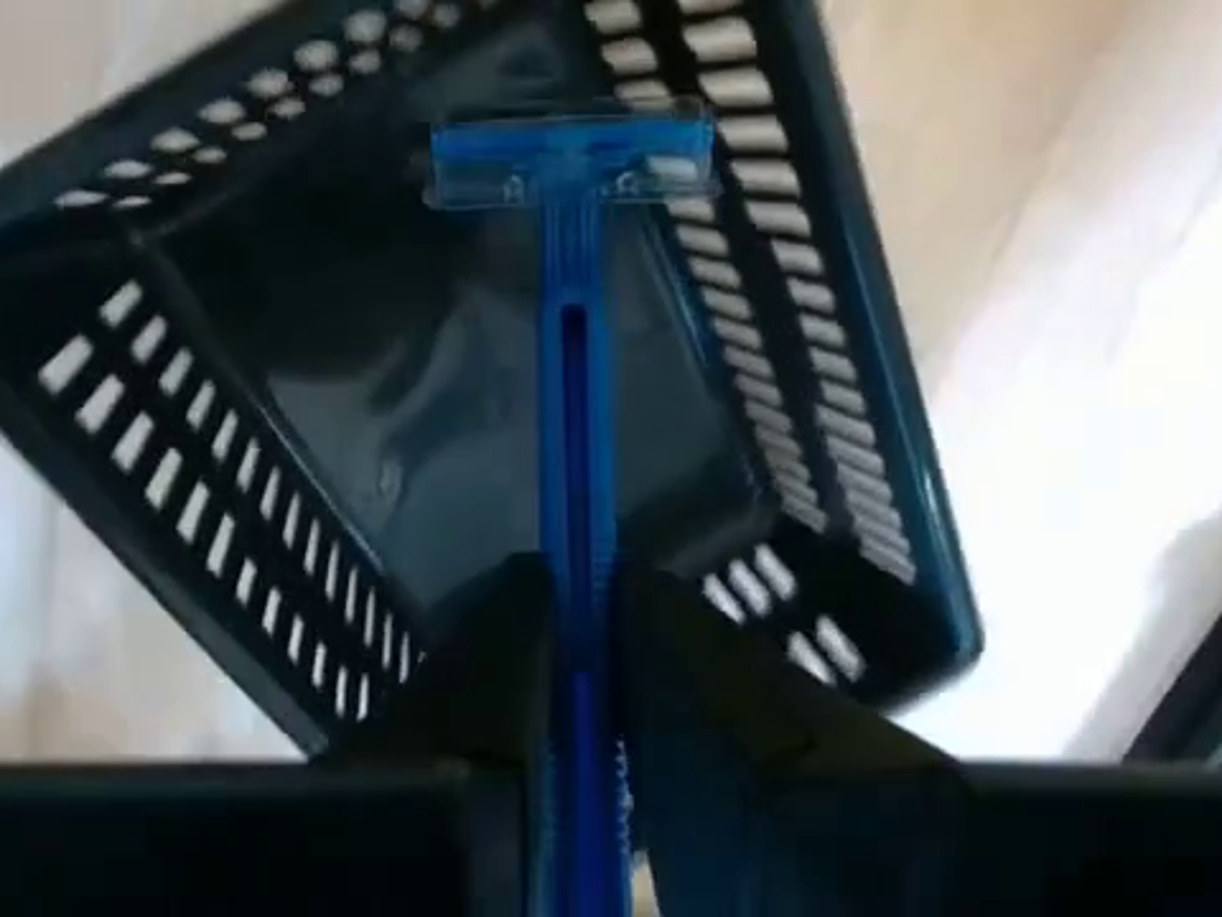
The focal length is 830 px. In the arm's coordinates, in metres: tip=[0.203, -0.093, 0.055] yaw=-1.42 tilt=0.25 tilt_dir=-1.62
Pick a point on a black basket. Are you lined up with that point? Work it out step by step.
Black basket: pixel (464, 411)
Spot straight below the gripper: (480, 416)
Offset right in the image: about -0.004 m
Offset up in the image: about 0.002 m
Image right, in the arm's axes = (cos(yaw), sin(yaw)) = (cos(-1.42), sin(-1.42)) = (0.150, -0.989)
Image up, in the arm's axes = (-sin(yaw), cos(yaw)) = (0.989, 0.150)
Move = offset right * image right + offset up * image up = -0.004 * (0.150, -0.989) + 0.002 * (0.989, 0.150) = (0.001, 0.004) m
New position = tip + move = (0.203, -0.093) + (0.001, 0.004) = (0.204, -0.089) m
Length of the move = sqrt(0.001^2 + 0.004^2) = 0.004 m
Lined up (within 0.02 m)? 0.004 < 0.02, so yes
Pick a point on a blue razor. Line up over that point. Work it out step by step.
Blue razor: pixel (568, 383)
Spot straight below the gripper: (480, 416)
Offset right in the image: about -0.004 m
Offset up in the image: about 0.029 m
Image right, in the arm's axes = (cos(yaw), sin(yaw)) = (cos(-1.42), sin(-1.42)) = (0.150, -0.989)
Image up, in the arm's axes = (-sin(yaw), cos(yaw)) = (0.989, 0.150)
Move = offset right * image right + offset up * image up = -0.004 * (0.150, -0.989) + 0.029 * (0.989, 0.150) = (0.028, 0.008) m
New position = tip + move = (0.203, -0.093) + (0.028, 0.008) = (0.231, -0.085) m
Length of the move = sqrt(0.028^2 + 0.008^2) = 0.029 m
Lined up before moving (within 0.02 m)? 0.029 >= 0.02, so no
